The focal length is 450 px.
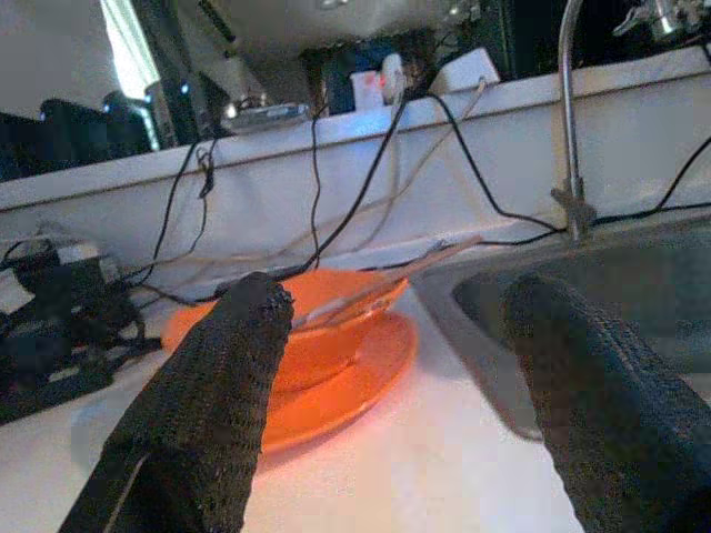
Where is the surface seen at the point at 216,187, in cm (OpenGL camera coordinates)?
(-21.8, 12.2, -67.5)

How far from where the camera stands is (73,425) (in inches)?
14.52

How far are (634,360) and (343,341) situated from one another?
0.837 ft

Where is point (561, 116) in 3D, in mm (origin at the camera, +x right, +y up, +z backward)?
(299, 227, -667)

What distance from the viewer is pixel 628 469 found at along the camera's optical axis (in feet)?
0.206

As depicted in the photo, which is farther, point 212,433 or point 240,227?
point 240,227

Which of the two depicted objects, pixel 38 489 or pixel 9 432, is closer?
pixel 38 489

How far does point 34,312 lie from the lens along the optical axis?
1.825ft

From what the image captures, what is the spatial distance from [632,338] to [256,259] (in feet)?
2.113

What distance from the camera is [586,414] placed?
0.236ft

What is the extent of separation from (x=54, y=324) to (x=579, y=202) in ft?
2.082

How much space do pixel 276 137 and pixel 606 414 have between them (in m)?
0.632

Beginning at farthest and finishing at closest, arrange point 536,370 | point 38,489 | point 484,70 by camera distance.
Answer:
point 484,70 > point 38,489 > point 536,370

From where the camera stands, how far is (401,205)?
0.685 metres

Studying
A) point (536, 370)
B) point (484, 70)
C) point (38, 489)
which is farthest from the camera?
point (484, 70)

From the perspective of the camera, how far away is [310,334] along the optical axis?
28.6 cm

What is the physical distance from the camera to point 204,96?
2.233ft

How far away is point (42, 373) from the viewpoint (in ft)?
1.355

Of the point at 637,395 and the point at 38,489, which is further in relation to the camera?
the point at 38,489

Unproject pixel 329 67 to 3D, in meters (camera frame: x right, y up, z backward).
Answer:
(-0.049, 0.315, -0.701)

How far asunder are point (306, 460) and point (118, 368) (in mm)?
310

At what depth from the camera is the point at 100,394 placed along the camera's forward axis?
425mm

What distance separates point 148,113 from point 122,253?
0.225m
